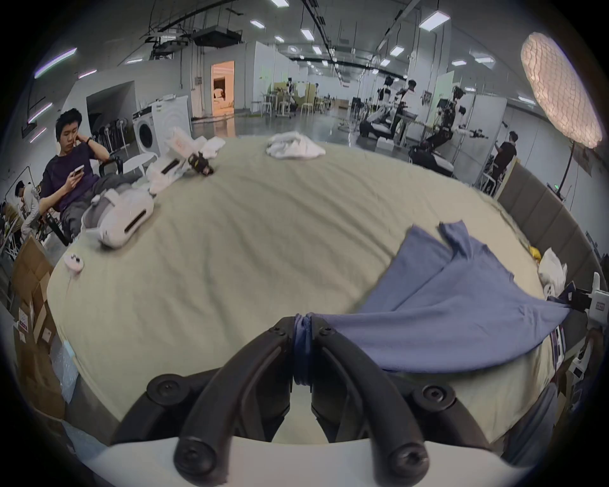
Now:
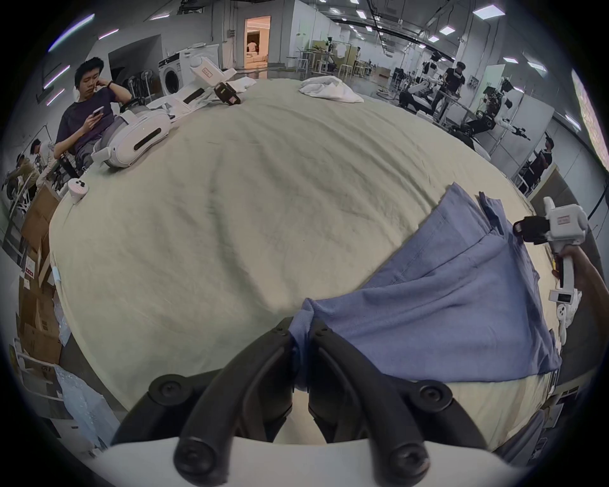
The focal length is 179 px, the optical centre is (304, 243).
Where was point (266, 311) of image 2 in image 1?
hidden
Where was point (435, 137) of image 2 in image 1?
[395, 178]
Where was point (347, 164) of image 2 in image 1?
[314, 237]
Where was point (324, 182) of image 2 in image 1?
[297, 262]
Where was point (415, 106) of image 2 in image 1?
[376, 134]
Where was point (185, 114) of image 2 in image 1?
[164, 187]
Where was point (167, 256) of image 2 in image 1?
[182, 341]
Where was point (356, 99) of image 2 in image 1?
[318, 153]
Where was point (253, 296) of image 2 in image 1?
hidden
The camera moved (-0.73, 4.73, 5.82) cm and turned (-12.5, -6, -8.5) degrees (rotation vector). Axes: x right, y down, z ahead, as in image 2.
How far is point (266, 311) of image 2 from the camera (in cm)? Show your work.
Match in image 1: hidden, so can't triangulate
Estimated depth ~ 13.8 cm
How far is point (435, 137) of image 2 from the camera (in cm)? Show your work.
Match in image 1: (395, 178)
Lens distortion: too large to triangulate
Estimated depth ~ 45.3 cm
